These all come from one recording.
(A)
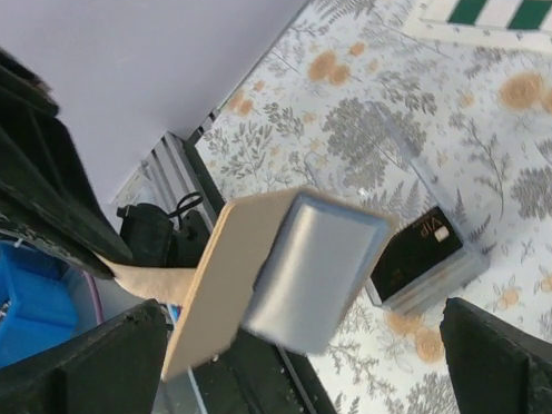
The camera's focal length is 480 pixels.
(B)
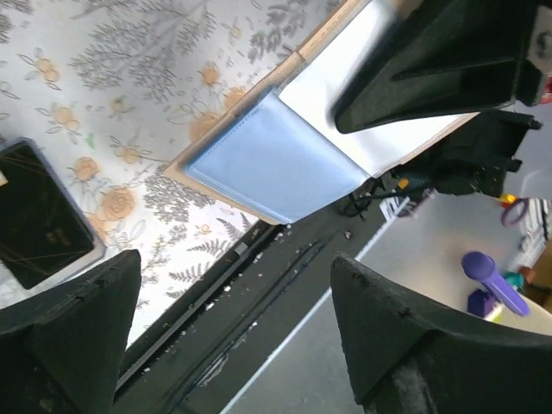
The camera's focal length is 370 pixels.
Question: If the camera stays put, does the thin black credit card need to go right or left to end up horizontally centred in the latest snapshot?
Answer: right

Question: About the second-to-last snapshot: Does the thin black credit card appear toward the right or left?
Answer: right

